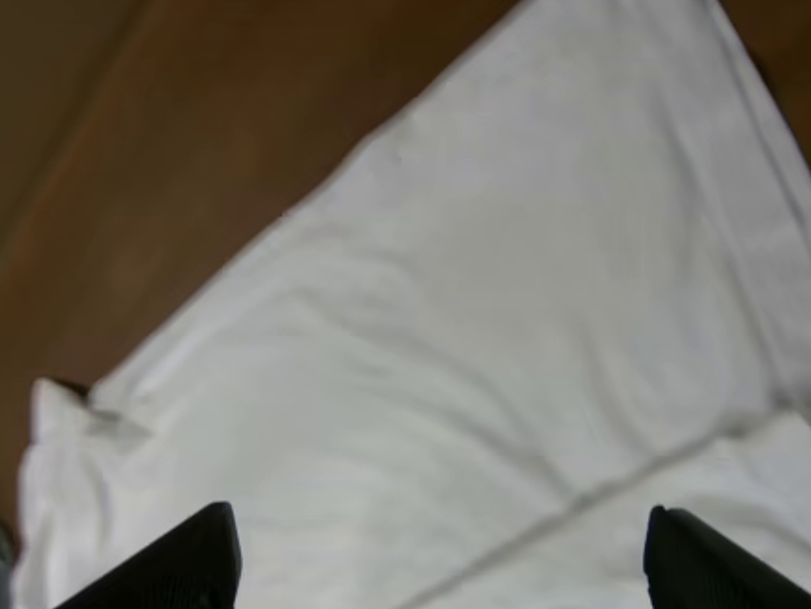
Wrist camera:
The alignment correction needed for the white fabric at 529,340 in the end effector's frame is 3.3 cm to the right and 5.9 cm down.
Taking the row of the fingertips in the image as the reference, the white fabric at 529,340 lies above it.
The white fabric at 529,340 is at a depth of 28.4 cm.
